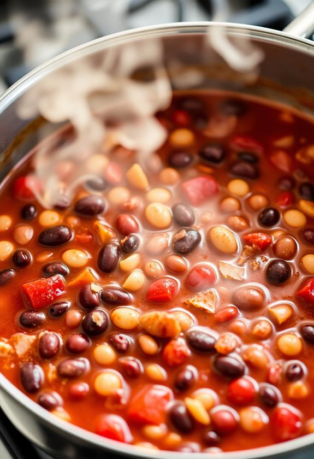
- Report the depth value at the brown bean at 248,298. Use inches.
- 13.0 inches
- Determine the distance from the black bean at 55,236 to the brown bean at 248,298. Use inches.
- 3.3 inches
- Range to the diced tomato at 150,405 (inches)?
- 12.2 inches
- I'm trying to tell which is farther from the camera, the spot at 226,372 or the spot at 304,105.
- the spot at 304,105
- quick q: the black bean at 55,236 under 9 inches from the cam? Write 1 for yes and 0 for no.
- 0
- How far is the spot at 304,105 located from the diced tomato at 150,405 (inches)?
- 6.4 inches
